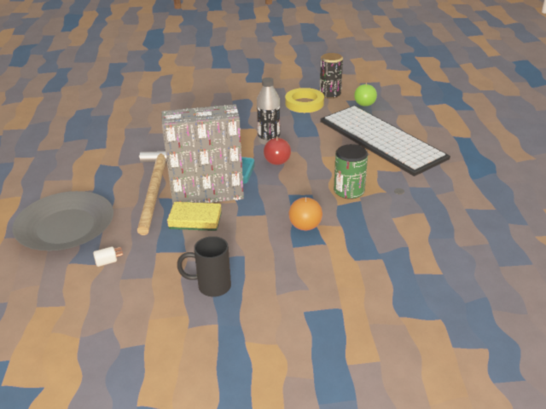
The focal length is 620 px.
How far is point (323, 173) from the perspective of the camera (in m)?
1.560

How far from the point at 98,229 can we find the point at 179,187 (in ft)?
0.665

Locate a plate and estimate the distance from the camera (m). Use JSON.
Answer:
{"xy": [62, 221], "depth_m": 1.410}

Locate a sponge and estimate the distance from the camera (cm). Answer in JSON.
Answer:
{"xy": [194, 216], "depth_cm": 137.9}

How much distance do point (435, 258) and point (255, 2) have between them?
169.7 cm

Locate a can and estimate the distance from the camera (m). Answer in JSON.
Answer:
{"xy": [331, 75], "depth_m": 1.845}

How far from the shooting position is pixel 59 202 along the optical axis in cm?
145.4

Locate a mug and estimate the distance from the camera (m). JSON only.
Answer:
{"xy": [210, 268], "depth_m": 1.168}

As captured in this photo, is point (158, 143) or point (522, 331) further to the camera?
point (158, 143)

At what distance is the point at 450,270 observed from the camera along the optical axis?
1.263m

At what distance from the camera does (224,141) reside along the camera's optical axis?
1375 mm

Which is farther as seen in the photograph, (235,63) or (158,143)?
(235,63)

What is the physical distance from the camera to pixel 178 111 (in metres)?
1.377

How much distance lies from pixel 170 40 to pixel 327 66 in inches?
29.27

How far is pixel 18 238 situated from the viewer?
4.376ft

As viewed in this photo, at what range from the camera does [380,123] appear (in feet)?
5.672

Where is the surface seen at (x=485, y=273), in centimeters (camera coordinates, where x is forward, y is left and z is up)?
(125.5, -42.4, -13.7)

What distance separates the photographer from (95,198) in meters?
1.453

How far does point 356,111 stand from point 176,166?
0.631 m

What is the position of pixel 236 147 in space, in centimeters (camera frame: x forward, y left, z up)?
(139.0, 8.1, 12.6)

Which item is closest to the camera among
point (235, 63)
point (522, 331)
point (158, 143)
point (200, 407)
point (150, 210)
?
point (200, 407)
